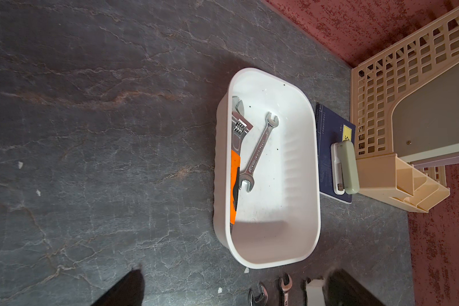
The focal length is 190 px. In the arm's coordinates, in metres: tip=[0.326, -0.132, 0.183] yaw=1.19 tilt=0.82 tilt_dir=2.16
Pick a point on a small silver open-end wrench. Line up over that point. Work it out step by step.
Small silver open-end wrench: pixel (246, 176)
Where the gripper would land: (164, 234)
Gap right in the image ≈ 0.118 m
Gap up in the image ≈ 0.077 m
Image right, in the arm's axes = (cos(yaw), sin(yaw)) = (cos(1.19), sin(1.19)) = (0.372, 0.928)
Image up, in the arm's axes = (-sin(yaw), cos(yaw)) = (-0.928, 0.372)
Move = gap right × image right + gap up × image up = 0.118 × (0.372, 0.928) + 0.077 × (-0.928, 0.372) = (-0.028, 0.138) m
New position = tip + move = (0.326, -0.132) + (-0.028, 0.138) = (0.298, 0.006) m
Distance to move = √((-0.028)² + 0.138²) = 0.141 m
Lined up before the move (within 0.02 m)? 0.141 ≥ 0.02, so no
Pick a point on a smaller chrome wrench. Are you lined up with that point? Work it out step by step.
Smaller chrome wrench: pixel (257, 303)
Where the gripper would land: (164, 234)
Gap right in the image ≈ 0.145 m
Gap up in the image ≈ -0.106 m
Image right, in the arm's axes = (cos(yaw), sin(yaw)) = (cos(1.19), sin(1.19)) = (0.372, 0.928)
Image up, in the arm's axes = (-sin(yaw), cos(yaw)) = (-0.928, 0.372)
Move = gap right × image right + gap up × image up = 0.145 × (0.372, 0.928) + (-0.106) × (-0.928, 0.372) = (0.152, 0.095) m
New position = tip + move = (0.326, -0.132) + (0.152, 0.095) = (0.478, -0.037) m
Distance to move = √(0.152² + 0.095²) = 0.179 m
Lined up (within 0.02 m)? 0.179 ≥ 0.02, so no
